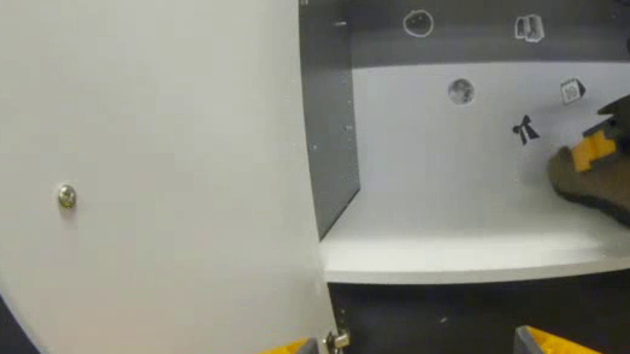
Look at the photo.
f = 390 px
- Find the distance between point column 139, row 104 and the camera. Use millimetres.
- 135 mm.
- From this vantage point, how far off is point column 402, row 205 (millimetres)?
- 415 mm.
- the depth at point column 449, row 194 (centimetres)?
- 42.9 cm.
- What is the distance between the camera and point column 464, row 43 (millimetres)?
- 404 mm.
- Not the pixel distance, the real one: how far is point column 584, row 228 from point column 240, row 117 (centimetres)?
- 30.1 cm.
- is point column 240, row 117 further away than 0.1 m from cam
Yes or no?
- Yes.
